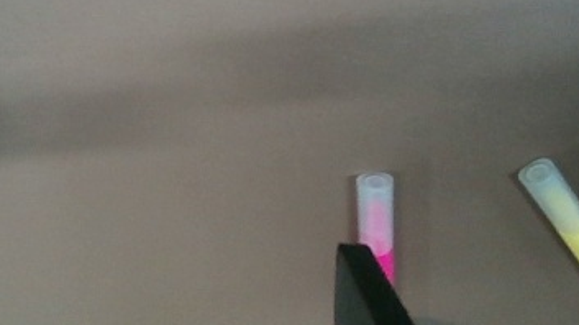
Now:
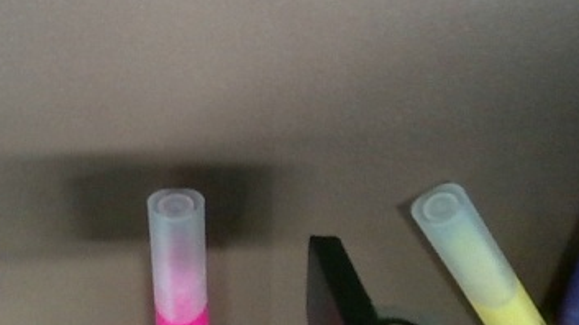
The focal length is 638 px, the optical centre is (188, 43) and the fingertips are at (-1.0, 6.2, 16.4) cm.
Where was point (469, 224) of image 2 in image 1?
[557, 182]
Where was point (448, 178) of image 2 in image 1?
[541, 154]
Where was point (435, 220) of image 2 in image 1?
[534, 181]
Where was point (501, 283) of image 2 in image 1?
out of view
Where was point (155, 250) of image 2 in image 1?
[362, 207]
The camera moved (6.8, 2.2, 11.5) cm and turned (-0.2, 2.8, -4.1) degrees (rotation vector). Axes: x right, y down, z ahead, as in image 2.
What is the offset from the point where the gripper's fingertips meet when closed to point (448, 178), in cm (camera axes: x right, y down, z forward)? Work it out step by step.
Match in image 1: (541, 154)
Lens distortion: small
With the camera's turn undone = (541, 154) rotated by (0.2, -2.8, 4.1) degrees = (493, 172)
Disparity in x = 493 - 448 = 45 px
Pixels from centre = 493 - 188 = 305 px
Depth = (focal length * move right - pixels from centre * move ahead) / disparity = (638 * 6.8 - 305 * 11.5) / 45 = (4338.4 - 3507.5) / 45 = 830.9 / 45 = 18.5 cm
Right of the camera = (x - centre x) * depth / focal length = (448 - 188) * 18.5 / 638 = 7.5 cm
Down from the camera = (y - centre y) * depth / focal length = (178 - 43) * 18.5 / 638 = 3.9 cm
From the fingertips = (right, down, depth) - fingertips = (7.5, 3.9, 18.5) - (-1.0, 6.2, 16.4) = (8.5, -2.3, 2.1) cm
Between the fingers? no
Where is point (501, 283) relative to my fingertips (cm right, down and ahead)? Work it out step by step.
Match in image 1: out of view, so can't triangulate
Estimated depth: about 17.6 cm
Right of the camera = (x - centre x) * depth / focal length = (501 - 188) * 17.6 / 638 = 8.6 cm
Down from the camera = (y - centre y) * depth / focal length = (283 - 43) * 17.6 / 638 = 6.6 cm
From the fingertips = (right, down, depth) - fingertips = (8.6, 6.6, 17.6) - (-1.0, 6.2, 16.4) = (9.6, 0.4, 1.2) cm
Between the fingers? no
